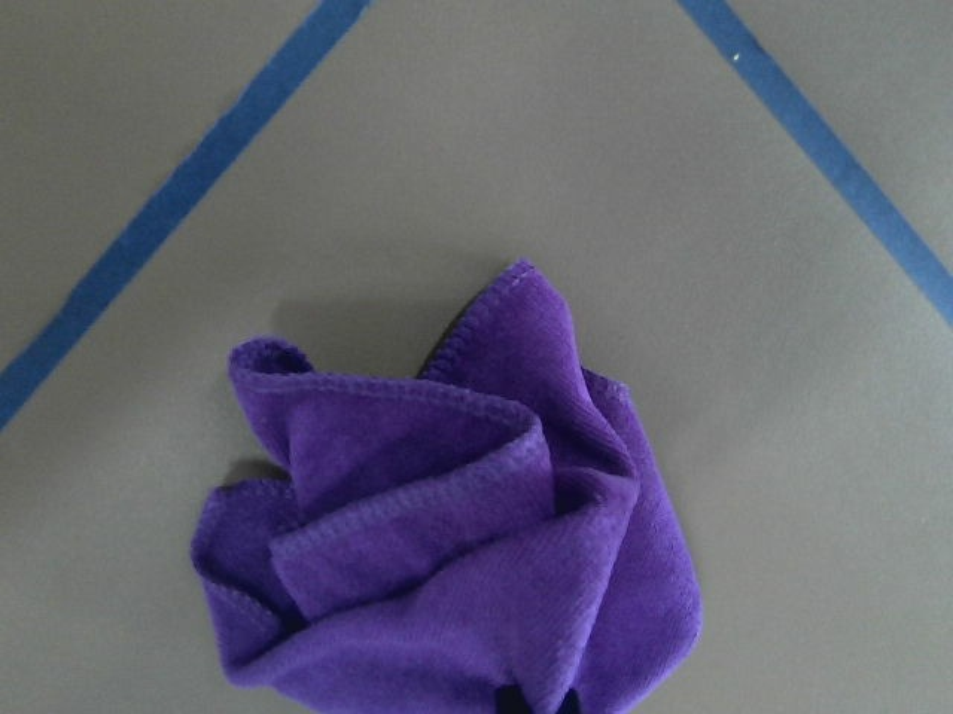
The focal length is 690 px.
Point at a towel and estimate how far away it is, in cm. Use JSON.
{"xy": [468, 549], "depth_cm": 17.0}
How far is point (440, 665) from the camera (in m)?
0.170
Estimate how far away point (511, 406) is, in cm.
17.4
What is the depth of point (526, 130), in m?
0.198
